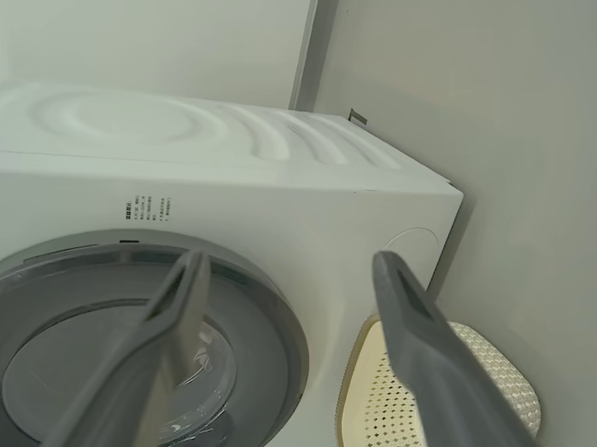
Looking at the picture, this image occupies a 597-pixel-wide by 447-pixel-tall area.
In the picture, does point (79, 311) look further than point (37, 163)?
Yes

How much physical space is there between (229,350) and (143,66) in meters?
0.617

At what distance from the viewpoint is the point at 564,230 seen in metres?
0.461

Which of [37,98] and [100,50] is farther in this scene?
[100,50]

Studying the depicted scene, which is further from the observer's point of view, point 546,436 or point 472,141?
point 472,141

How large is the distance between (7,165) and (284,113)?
44.2 cm

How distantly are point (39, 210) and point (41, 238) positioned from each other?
3.1cm

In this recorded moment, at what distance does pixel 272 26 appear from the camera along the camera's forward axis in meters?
0.899

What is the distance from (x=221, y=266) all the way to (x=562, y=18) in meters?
0.465

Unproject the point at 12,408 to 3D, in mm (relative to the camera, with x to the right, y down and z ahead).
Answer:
(-353, 229, 495)

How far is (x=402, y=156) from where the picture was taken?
0.635m

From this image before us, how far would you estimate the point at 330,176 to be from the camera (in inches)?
19.56

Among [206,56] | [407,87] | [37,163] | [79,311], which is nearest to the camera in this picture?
[37,163]

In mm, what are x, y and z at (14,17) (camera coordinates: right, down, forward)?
(-519, -379, 733)

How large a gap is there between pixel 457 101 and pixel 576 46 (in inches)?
7.07

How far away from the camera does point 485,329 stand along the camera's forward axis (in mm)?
554

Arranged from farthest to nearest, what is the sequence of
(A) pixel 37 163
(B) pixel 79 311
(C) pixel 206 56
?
1. (C) pixel 206 56
2. (B) pixel 79 311
3. (A) pixel 37 163

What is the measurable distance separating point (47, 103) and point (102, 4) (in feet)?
1.213

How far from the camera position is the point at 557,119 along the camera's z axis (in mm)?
479

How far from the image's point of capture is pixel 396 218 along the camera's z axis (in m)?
0.514

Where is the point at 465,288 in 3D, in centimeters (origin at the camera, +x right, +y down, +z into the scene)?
(22.6, 8.9, 58.8)

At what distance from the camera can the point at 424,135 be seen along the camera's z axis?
2.290ft

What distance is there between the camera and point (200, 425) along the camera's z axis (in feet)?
1.944
